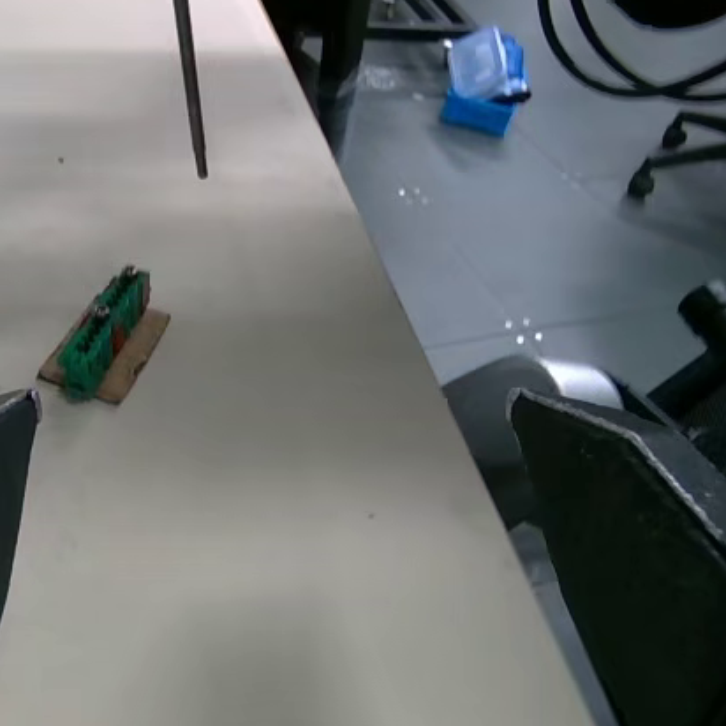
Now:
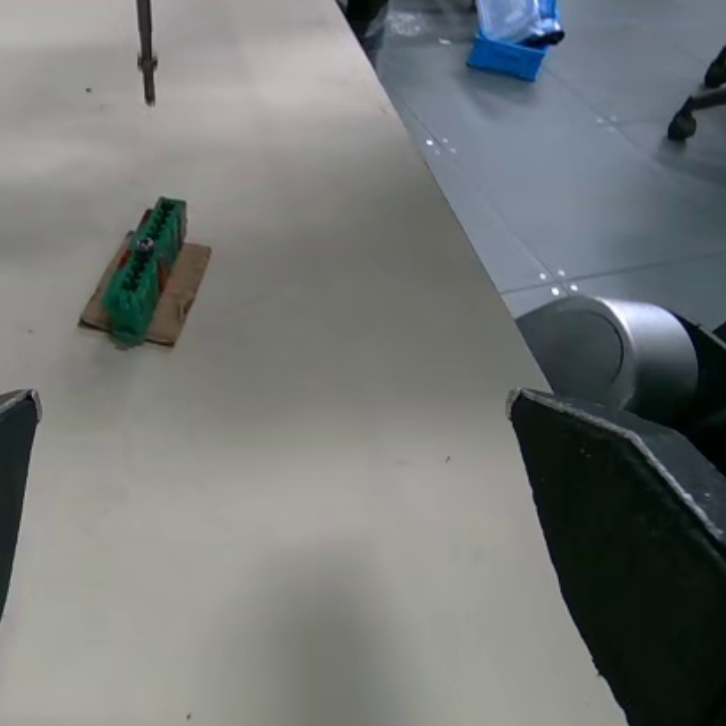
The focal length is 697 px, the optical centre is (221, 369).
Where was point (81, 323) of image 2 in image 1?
[39, 377]
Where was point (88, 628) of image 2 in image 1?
[37, 664]
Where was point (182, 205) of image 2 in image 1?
[145, 275]
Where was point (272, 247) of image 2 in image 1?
[223, 314]
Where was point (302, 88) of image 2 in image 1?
[260, 163]
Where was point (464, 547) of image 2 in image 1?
[378, 594]
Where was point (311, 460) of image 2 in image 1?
[246, 514]
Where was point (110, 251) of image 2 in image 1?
[75, 315]
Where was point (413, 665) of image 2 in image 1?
[326, 701]
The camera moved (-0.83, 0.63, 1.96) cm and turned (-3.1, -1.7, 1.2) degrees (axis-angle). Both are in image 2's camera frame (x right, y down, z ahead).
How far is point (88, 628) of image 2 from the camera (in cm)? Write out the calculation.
Match in image 1: (37, 664)
Lens distortion: small
With the camera's turn undone = (37, 664) rotated by (3.1, 1.7, -1.2) degrees = (68, 622)
Disparity in x = 68 − 88 = -20 px
Pixels from centre = 68 − 221 = -153 px
Depth = (focal length × move right − pixels from centre × move ahead) ÷ disparity = (697 × (-0.83) − (-153) × 1.96) ÷ (-20) = (-578.51 − (-299.88)) ÷ (-20) = -278.63 ÷ (-20) = 13.9 cm
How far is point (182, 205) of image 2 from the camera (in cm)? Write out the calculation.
Match in image 1: (145, 275)
Lens distortion: small
With the camera's turn undone = (145, 275) rotated by (3.1, 1.7, -1.2) degrees = (163, 238)
Disparity in y = 238 − 205 = 33 px
Pixels from centre = 238 − 369 = -131 px
Depth = (focal length × move down − pixels from centre × move ahead) ÷ disparity = (697 × 0.63 − (-131) × 1.96) ÷ 33 = (439.11 − (-256.76)) ÷ 33 = 695.87 ÷ 33 = 21.1 cm
